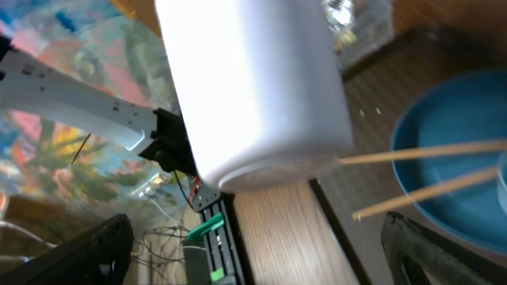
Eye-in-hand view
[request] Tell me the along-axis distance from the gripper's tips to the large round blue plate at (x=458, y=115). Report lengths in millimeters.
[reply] roughly 240 mm
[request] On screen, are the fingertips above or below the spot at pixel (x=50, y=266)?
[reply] above
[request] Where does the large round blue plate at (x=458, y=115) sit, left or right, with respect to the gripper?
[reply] right
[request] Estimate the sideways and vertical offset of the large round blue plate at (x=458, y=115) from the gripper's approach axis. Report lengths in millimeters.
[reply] right: 263 mm, down: 33 mm
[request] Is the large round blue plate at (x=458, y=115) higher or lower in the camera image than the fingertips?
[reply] higher
